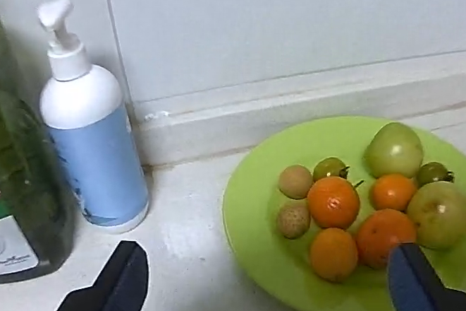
gripper aperture needed for the green tomato located at [396, 149]?
4.7 centimetres.
